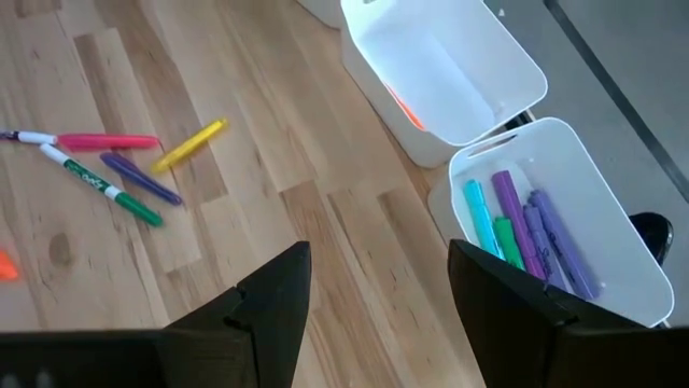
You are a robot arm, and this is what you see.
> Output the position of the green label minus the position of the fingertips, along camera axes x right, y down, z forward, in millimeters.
(-267, -41, 217)
